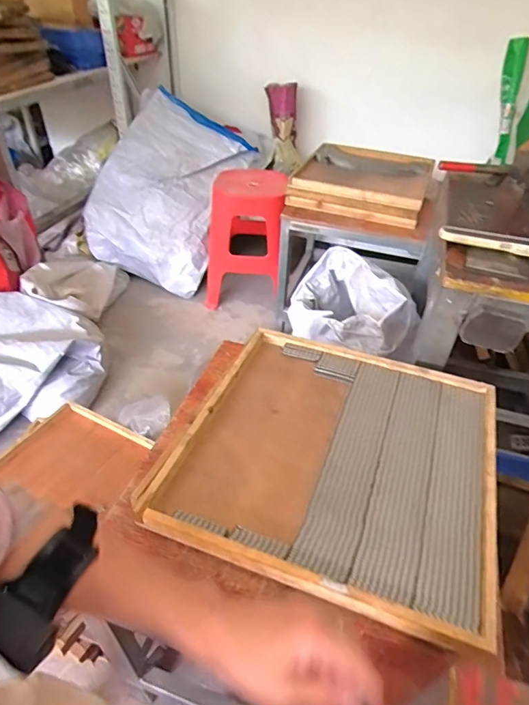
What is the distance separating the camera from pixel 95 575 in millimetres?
327

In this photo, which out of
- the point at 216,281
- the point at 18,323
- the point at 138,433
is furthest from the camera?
the point at 216,281

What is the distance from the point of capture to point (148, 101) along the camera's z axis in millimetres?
1957

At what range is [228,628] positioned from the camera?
0.317 m

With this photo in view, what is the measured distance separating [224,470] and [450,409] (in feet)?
1.169

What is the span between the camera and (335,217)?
1.341 metres

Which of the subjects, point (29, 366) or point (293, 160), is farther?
point (293, 160)

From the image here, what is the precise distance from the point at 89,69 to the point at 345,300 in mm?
1416

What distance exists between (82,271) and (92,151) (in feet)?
3.337

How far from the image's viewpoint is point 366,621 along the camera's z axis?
0.489 m

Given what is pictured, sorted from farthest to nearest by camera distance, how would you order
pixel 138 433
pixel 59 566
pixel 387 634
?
pixel 138 433 > pixel 387 634 > pixel 59 566

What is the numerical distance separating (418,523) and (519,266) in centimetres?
42.5

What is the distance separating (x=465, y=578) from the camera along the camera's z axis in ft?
1.533

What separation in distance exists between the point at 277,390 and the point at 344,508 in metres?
0.230

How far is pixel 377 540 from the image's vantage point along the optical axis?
0.503m

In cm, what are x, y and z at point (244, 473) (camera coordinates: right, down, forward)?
(-2.6, 15.7, 56.7)

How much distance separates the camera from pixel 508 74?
1.630m

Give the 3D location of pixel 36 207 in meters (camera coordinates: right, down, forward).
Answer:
(-1.216, -0.774, 2.391)

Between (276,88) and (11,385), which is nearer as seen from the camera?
(11,385)

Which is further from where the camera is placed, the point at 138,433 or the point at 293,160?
the point at 293,160

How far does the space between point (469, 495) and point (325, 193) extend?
104.5 cm

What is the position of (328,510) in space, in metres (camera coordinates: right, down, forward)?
(0.078, 0.193, 0.528)

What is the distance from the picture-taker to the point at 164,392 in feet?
5.197
